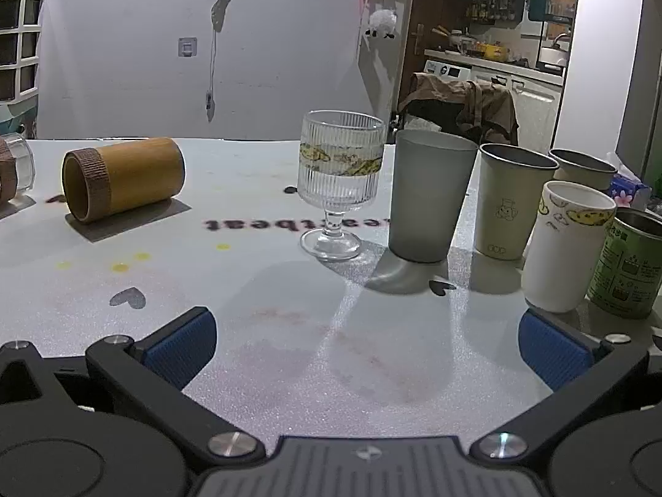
What length does the grey tumbler at (435, 164) have? Around 5.0 inches.
Let me check the distance from the cup at (513, 173) to the grey tumbler at (435, 164). Around 3.2 inches.
Teleop here, how wide is the grey tumbler at (435, 164) so I can set the jaws? Around 2.5 inches.
Which is further into the scene, the cup at (513, 173) or the green can? The cup.
